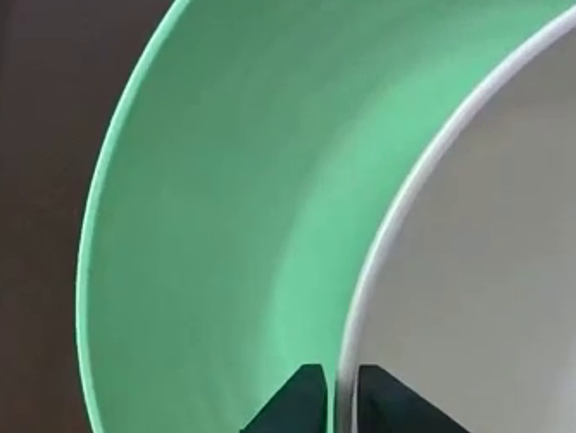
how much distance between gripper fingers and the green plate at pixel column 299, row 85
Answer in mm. Distance is 87 millimeters.
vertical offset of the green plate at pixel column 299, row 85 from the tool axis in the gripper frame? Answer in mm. It's 58 millimeters up.
